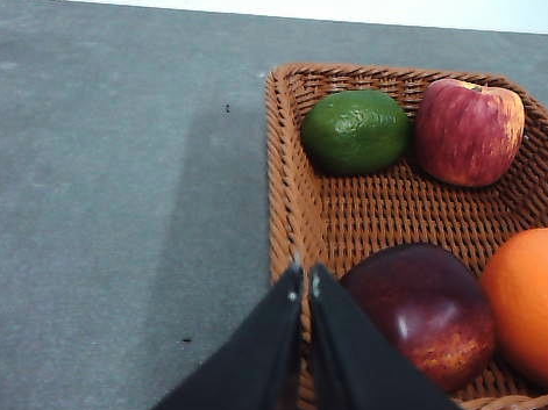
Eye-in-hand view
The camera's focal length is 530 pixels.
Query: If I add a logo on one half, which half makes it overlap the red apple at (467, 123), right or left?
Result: Right
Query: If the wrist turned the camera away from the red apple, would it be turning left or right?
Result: Left
